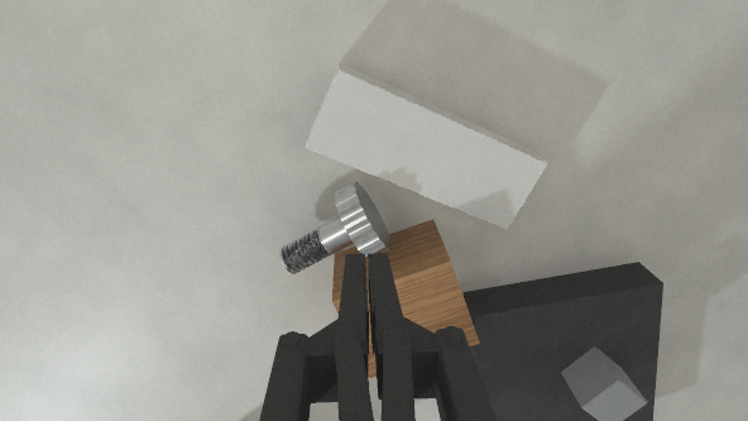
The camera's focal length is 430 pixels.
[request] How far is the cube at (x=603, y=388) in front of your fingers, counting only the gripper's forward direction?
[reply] 7.0 cm
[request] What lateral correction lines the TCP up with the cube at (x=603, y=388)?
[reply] 15.7 cm to the right
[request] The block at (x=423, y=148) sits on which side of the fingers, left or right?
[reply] right
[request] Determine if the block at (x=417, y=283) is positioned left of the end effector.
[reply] no
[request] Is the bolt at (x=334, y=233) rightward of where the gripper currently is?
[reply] no
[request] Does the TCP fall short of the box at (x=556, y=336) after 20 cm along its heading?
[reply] no
